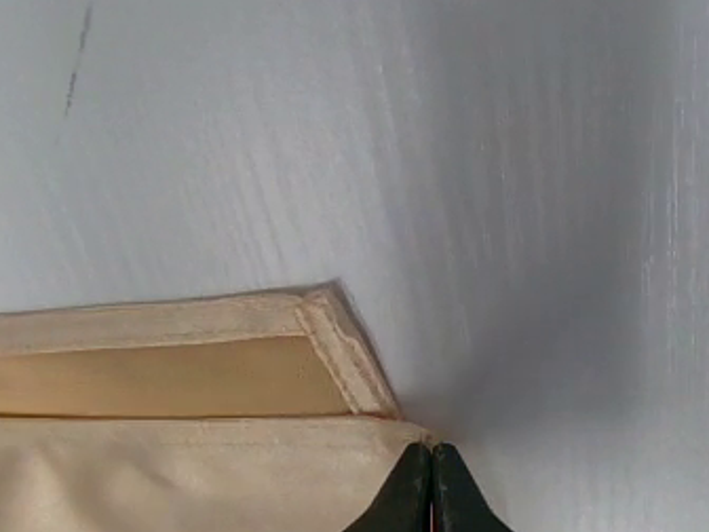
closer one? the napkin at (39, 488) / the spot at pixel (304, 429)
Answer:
the spot at pixel (304, 429)
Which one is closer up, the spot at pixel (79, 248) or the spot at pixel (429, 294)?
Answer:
the spot at pixel (429, 294)
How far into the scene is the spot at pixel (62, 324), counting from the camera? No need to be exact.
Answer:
about 173 millimeters
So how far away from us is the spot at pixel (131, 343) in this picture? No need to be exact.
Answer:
about 168 millimeters
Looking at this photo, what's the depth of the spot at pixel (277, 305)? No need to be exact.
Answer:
about 153 millimeters
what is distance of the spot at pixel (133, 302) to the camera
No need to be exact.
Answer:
about 167 millimeters
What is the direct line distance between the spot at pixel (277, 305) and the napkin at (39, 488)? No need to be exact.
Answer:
about 82 millimeters
